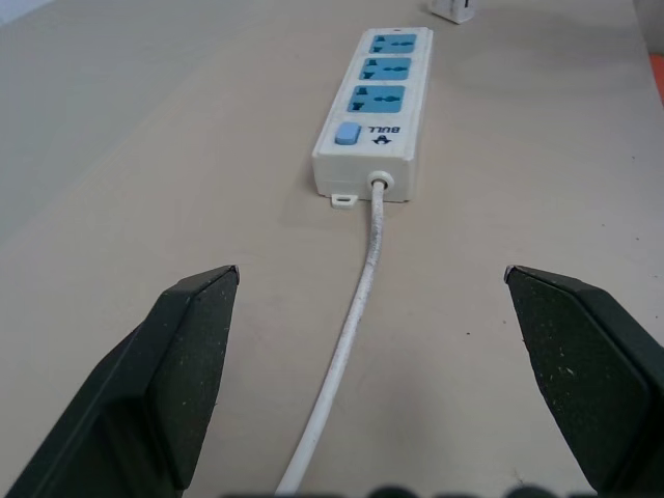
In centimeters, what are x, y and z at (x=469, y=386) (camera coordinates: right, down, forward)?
(5.3, 5.2, 15.6)

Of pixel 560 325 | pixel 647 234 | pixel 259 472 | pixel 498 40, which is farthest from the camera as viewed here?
pixel 498 40

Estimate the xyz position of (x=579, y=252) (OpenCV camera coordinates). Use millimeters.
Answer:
(119, 1, 194)

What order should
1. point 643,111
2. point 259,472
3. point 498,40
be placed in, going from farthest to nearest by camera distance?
point 498,40, point 643,111, point 259,472

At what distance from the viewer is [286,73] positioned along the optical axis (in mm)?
353

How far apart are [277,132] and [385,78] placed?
0.084 meters

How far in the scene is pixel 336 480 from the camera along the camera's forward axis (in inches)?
5.54

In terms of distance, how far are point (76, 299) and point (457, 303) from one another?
18.9 centimetres

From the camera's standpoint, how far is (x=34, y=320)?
0.664ft

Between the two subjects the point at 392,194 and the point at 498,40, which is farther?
the point at 498,40

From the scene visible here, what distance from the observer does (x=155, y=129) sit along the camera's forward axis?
12.25 inches

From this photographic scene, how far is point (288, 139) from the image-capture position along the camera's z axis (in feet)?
0.936

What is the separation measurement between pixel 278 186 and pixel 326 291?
87 mm

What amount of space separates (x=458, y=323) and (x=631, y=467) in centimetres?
11.3

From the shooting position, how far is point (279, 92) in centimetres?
33.1

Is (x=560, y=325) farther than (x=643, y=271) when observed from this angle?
No

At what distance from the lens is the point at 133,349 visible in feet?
0.212

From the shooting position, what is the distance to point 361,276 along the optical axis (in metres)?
0.199

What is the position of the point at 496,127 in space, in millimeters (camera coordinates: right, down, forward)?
(109, -82, 268)

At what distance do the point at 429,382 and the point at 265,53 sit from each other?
1.122ft

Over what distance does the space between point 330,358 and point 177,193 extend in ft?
0.500

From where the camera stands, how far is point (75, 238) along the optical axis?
239 millimetres
